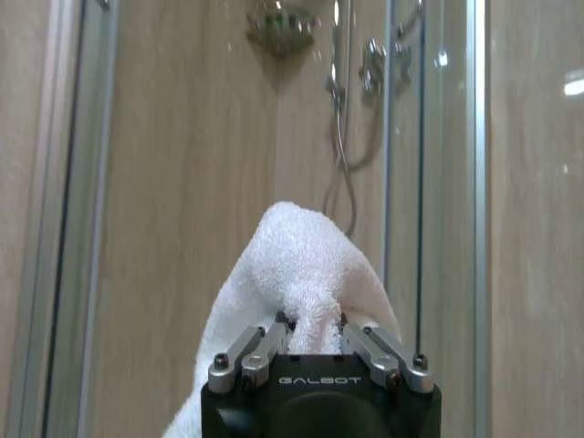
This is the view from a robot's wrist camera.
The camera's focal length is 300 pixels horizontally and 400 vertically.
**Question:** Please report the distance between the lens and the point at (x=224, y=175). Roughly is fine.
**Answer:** Looks like 1221 mm.

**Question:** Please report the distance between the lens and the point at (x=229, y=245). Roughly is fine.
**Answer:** Looks like 1231 mm.

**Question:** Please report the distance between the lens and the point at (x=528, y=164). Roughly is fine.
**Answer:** Looks like 744 mm.

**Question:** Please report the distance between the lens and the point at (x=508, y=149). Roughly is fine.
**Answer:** Looks like 774 mm.

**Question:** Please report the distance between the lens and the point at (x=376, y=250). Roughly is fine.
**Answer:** Looks like 1021 mm.

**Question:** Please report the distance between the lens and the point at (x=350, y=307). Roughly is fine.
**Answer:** Looks like 218 mm.

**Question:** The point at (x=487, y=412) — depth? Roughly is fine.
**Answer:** Looks like 758 mm.

